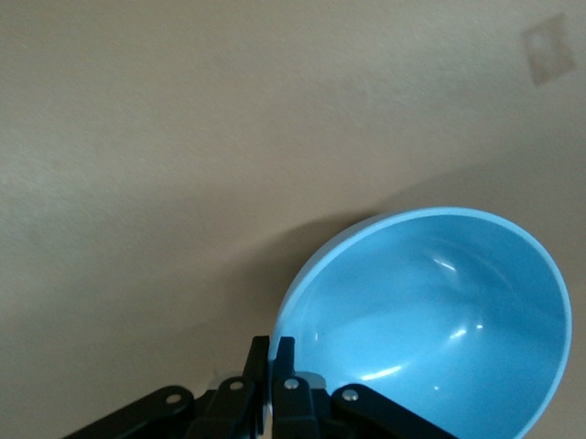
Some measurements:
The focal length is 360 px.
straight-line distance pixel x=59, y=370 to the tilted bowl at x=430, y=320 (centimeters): 20.2
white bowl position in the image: Not visible
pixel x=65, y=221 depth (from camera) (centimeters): 17.5
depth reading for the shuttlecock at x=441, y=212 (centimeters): Not in the image
